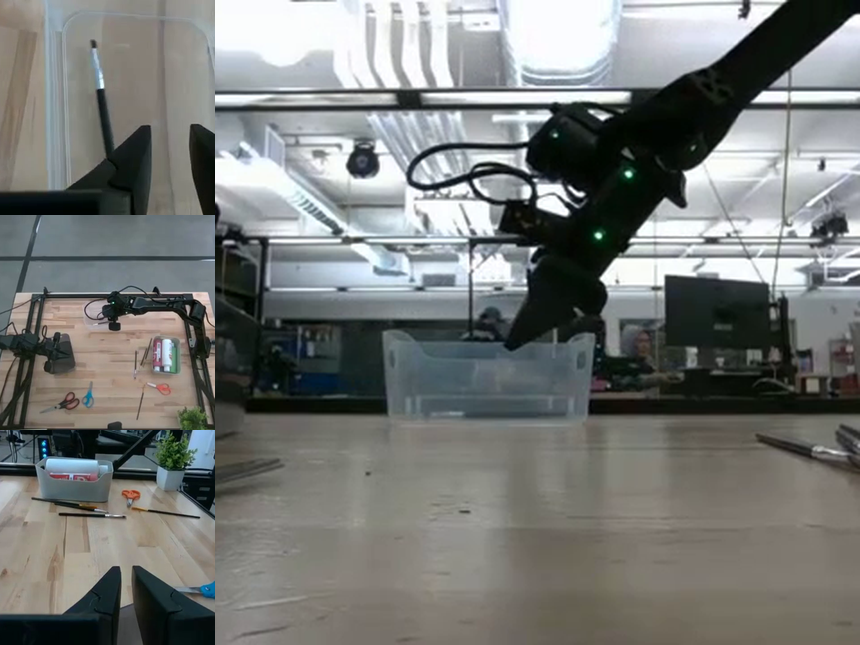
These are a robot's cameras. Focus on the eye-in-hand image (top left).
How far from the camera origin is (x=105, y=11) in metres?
0.202

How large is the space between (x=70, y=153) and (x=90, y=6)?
0.363 feet

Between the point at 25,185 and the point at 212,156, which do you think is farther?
the point at 25,185

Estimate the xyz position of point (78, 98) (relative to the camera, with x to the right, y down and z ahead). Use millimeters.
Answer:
(-19, -6, 182)

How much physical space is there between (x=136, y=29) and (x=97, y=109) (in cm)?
7.1

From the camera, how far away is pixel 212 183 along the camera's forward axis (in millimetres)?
80

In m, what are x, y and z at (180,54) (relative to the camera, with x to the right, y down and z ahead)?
(0.058, -0.043, 0.201)

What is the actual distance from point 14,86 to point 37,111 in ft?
0.074

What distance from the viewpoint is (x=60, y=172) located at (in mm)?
170

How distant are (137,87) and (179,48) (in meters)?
0.050

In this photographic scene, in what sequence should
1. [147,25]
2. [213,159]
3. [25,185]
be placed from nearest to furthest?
1. [213,159]
2. [25,185]
3. [147,25]

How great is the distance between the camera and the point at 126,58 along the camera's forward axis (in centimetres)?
19.4

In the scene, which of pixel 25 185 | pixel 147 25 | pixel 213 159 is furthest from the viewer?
pixel 147 25

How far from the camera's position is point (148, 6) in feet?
0.685

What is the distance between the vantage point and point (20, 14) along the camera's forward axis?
0.193m

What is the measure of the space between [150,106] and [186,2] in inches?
4.05

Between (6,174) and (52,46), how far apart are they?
0.088m

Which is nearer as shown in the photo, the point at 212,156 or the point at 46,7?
the point at 212,156

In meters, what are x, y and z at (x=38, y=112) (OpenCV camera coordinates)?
(-0.043, 0.003, 0.178)

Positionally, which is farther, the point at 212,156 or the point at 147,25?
the point at 147,25

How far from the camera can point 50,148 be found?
17.3 centimetres

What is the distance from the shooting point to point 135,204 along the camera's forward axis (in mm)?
64

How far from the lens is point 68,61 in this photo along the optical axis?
0.188 m
